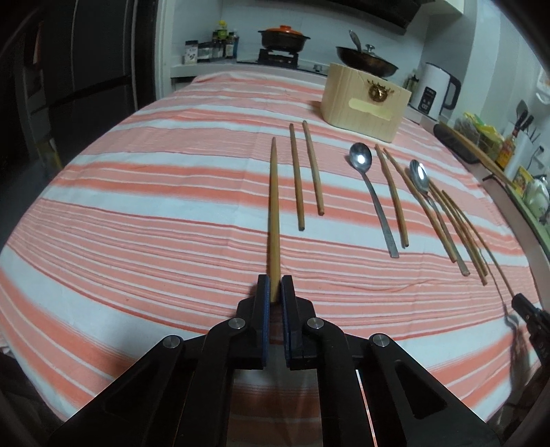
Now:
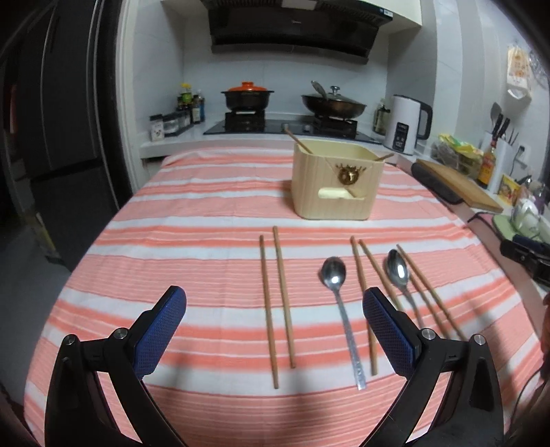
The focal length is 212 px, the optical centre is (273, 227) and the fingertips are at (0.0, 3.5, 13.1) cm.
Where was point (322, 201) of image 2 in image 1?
[352, 111]
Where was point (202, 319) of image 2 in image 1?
[226, 164]
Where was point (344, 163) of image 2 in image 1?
[375, 81]
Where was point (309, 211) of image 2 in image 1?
[337, 120]
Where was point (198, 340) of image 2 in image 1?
[219, 178]
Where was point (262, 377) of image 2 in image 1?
[285, 216]
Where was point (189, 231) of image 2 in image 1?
[220, 114]
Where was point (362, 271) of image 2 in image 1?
[387, 166]
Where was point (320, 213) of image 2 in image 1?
[348, 123]
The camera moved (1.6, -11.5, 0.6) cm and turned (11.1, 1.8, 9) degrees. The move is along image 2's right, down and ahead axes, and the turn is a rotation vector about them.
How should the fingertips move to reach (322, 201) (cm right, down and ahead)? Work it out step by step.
In image 1: (352, 111)
Lens distortion: too large to triangulate
Depth ~ 34.9 cm
Right of the camera ~ 8.4 cm
Down from the camera ~ -4.3 cm
From the fingertips = (right, down, depth) - fingertips = (8.4, -4.3, 34.9) - (0.0, 3.5, 13.1) = (8.4, -7.8, 21.8) cm
Is that point where the fingertips would close? no
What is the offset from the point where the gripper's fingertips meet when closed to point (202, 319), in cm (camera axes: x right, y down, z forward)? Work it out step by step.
In image 1: (226, 164)
Lens distortion: too large to triangulate
Depth ~ 20.5 cm
Right of the camera ~ -7.6 cm
Down from the camera ~ 10.1 cm
From the fingertips = (right, down, depth) - fingertips = (-7.6, 10.1, 20.5) - (0.0, 3.5, 13.1) = (-7.6, 6.6, 7.4) cm
Is that point where the fingertips would close? no
